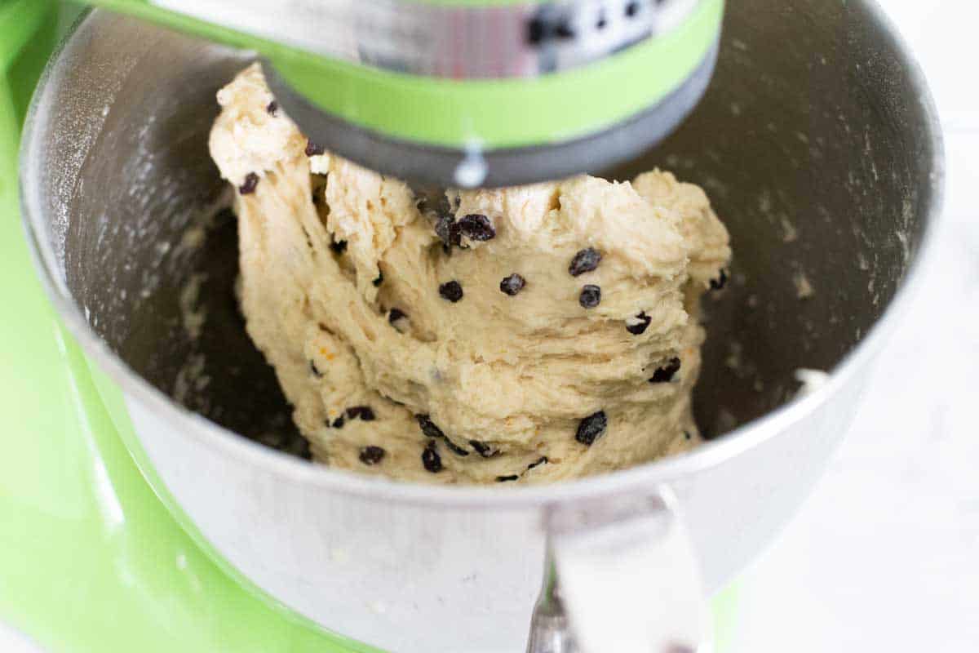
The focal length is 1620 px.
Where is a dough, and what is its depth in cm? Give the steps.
Pixel: (461, 317)
Endpoints: (241, 246), (696, 371)
Span in pixels = sqrt((696 - 241)**2 + (371 - 246)**2) = 472 px
True span ~ 12.5 cm
Distance = focal length * true span / span in pixels = 1620 * 12.5 / 472 = 42.9 cm
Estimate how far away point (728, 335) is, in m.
0.489
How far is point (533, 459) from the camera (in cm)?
43.3
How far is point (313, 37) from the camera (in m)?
0.296
